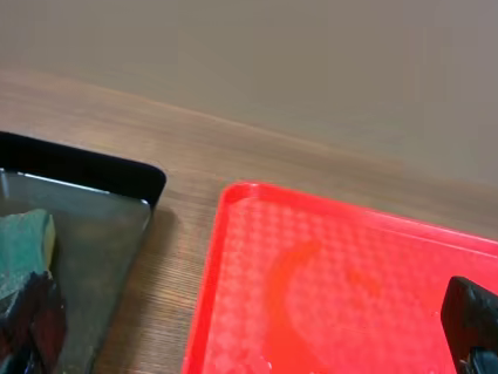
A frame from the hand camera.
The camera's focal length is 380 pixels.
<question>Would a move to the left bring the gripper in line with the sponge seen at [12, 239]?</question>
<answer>Yes.</answer>
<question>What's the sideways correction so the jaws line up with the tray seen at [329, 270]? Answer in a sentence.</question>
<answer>The lateral offset of the tray seen at [329, 270] from the gripper fingertips is 7.4 cm to the right.</answer>
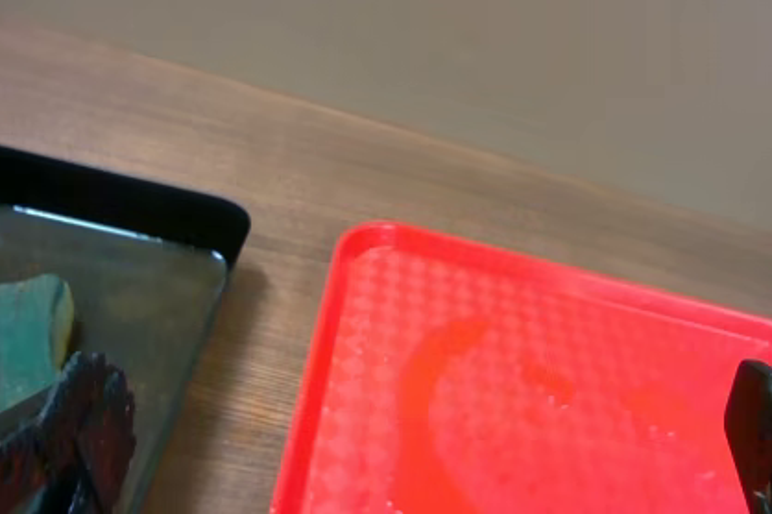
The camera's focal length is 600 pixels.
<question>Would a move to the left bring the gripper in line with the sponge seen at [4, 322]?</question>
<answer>Yes.</answer>
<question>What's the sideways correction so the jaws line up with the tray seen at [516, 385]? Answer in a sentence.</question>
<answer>The lateral offset of the tray seen at [516, 385] from the gripper fingertips is 5.4 cm to the right.</answer>
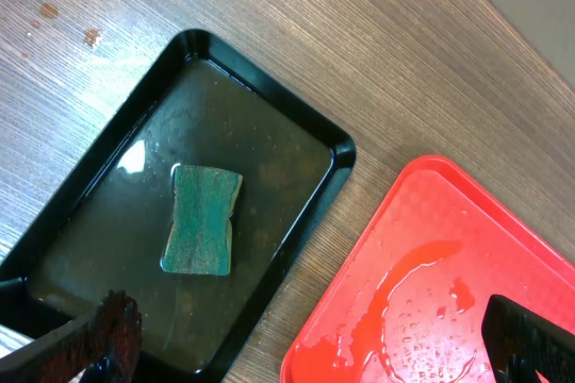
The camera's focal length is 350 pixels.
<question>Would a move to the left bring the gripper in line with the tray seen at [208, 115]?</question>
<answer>Yes.</answer>
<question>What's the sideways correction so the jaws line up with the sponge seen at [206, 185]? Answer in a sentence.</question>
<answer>The lateral offset of the sponge seen at [206, 185] from the gripper fingertips is 8.9 cm to the left.</answer>
